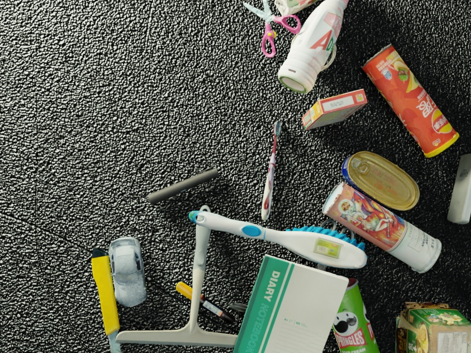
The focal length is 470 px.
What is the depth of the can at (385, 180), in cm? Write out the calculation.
Edges: (346, 158), (418, 201)
Physical span across the view ≈ 15.6 cm
Span in pixels = √((418 - 346)² + (201 - 158)²) = 84 px
Depth = focal length · physical span / span in pixels = 470 · 15.6 / 84 = 87.3 cm
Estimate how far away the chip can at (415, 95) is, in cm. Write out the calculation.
Edges: (373, 55), (445, 150)
Physical span across the view ≈ 22.2 cm
Span in pixels = √((445 - 373)² + (150 - 55)²) = 119 px
Depth = focal length · physical span / span in pixels = 470 · 22.2 / 119 = 87.7 cm
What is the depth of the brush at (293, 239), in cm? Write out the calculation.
Edges: (189, 212), (366, 256)
Physical span across the view ≈ 31.9 cm
Span in pixels = √((366 - 189)² + (256 - 212)²) = 182 px
Depth = focal length · physical span / span in pixels = 470 · 31.9 / 182 = 82.4 cm
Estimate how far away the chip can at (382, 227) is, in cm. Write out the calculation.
Edges: (329, 195), (436, 260)
Physical span across the view ≈ 23.0 cm
Span in pixels = √((436 - 329)² + (260 - 195)²) = 125 px
Depth = focal length · physical span / span in pixels = 470 · 23.0 / 125 = 86.5 cm
